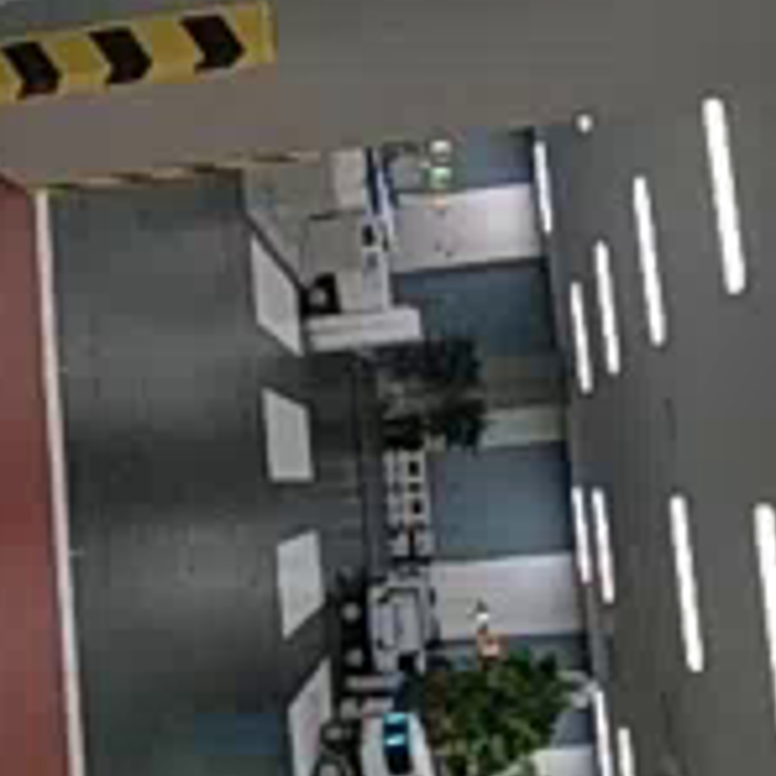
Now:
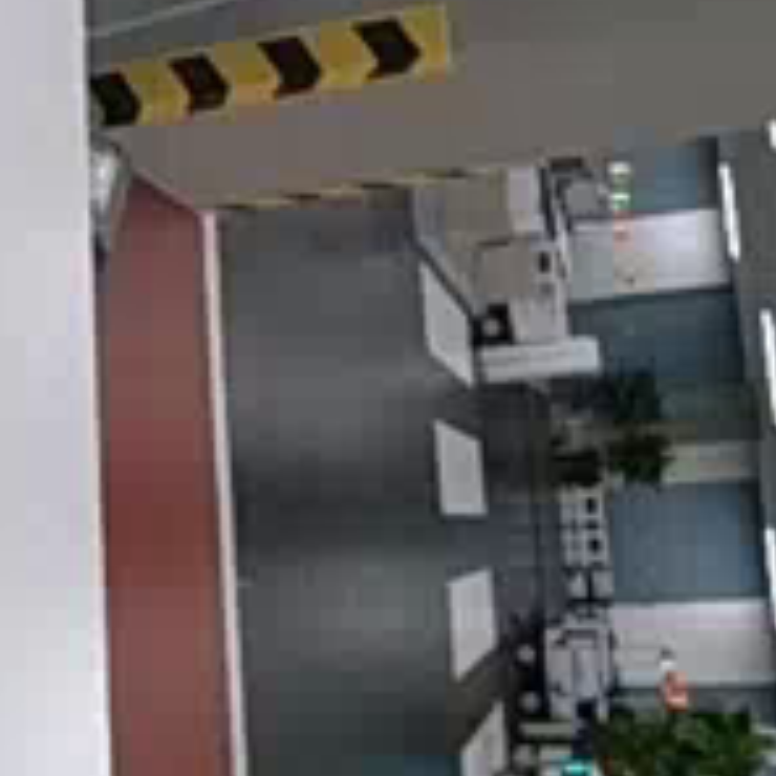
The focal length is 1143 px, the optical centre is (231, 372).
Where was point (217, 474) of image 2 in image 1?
[50, 449]
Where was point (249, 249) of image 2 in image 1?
[80, 227]
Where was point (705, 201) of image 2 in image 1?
[520, 178]
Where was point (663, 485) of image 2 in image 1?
[480, 447]
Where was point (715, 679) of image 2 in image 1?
[526, 628]
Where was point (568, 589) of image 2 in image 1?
[392, 549]
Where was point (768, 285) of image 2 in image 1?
[576, 259]
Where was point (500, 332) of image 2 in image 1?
[327, 303]
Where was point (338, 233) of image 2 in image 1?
[168, 211]
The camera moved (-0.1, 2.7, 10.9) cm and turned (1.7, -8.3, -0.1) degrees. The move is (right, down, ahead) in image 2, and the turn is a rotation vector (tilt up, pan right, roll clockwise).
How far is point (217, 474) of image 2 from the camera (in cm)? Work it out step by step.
Same point in image 1: (50, 449)
Lens distortion: small
With the camera's turn undone = (50, 449) rotated by (-1.7, 8.3, 0.1) degrees = (217, 482)
Parallax in y = 482 - 474 = 8 px, too small to triangulate
Estimated depth ≈ 307.6 cm
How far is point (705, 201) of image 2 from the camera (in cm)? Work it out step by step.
Same point in image 1: (520, 178)
Lens distortion: small
With the camera's turn undone = (520, 178) rotated by (-1.7, 8.3, 0.1) degrees = (703, 205)
Parallax in y = 205 - 201 = 4 px, too small to triangulate
Estimated depth ≈ 1146.1 cm
